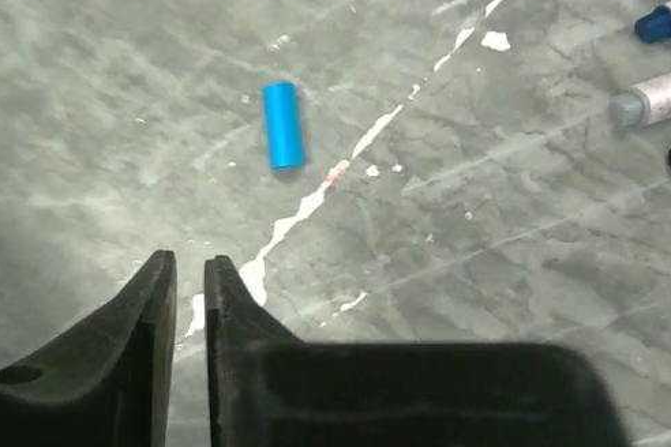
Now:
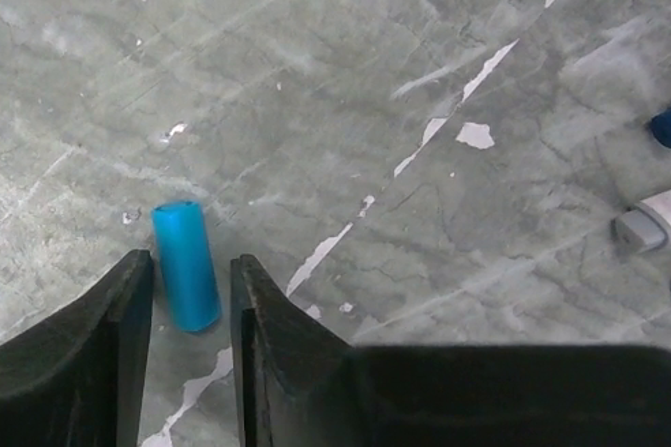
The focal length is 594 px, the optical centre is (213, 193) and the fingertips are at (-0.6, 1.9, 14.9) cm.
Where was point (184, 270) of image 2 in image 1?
[280, 127]
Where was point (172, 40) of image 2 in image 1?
out of view
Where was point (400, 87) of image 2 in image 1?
[439, 8]
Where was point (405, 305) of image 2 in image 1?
[443, 168]
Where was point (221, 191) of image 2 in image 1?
[310, 80]
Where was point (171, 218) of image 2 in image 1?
[273, 91]
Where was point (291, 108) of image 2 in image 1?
[361, 24]
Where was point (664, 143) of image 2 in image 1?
[644, 41]
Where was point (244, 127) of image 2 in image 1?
[328, 37]
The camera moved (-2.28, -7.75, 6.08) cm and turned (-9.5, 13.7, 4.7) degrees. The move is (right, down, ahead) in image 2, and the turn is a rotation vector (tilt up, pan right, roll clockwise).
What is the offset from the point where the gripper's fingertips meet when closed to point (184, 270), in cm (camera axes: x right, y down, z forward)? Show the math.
Same point in image 1: (280, 127)
Lens distortion: small
Corrected for the turn = (280, 127) rotated by (9.5, -13.7, -4.7) degrees = (127, 24)
Disparity in y = 24 − 270 = -246 px
Pixels from centre = 24 − 193 = -169 px
Depth = (focal length × move down − pixels from centre × move ahead) / disparity = (594 × (-7.75) − (-169) × 6.08) / (-246) = (-4603.5 − (-1027.52)) / (-246) = -3575.98 / (-246) = 14.5 cm
Right of the camera = (x − centre x) × depth / focal length = (184 − 213) × 14.5 / 594 = -0.7 cm
Down from the camera = (y − centre y) × depth / focal length = (270 − 193) × 14.5 / 594 = 1.9 cm
Offset = (right, down, depth) − fingertips = (-0.7, 1.9, 14.5) − (-0.6, 1.9, 14.9) = (-0.1, 0.0, -0.4) cm
Between the fingers? yes
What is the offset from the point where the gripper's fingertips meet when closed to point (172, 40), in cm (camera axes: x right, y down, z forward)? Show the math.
Same point in image 1: out of view, so can't triangulate
Depth by eye ≈ 14.3 cm
Right of the camera = (x − centre x) × depth / focal length = (172 − 213) × 14.3 / 594 = -1.0 cm
Down from the camera = (y − centre y) × depth / focal length = (40 − 193) × 14.3 / 594 = -3.7 cm
Offset = (right, down, depth) − fingertips = (-1.0, -3.7, 14.3) − (-0.6, 1.9, 14.9) = (-0.4, -5.6, -0.6) cm
Between the fingers? no
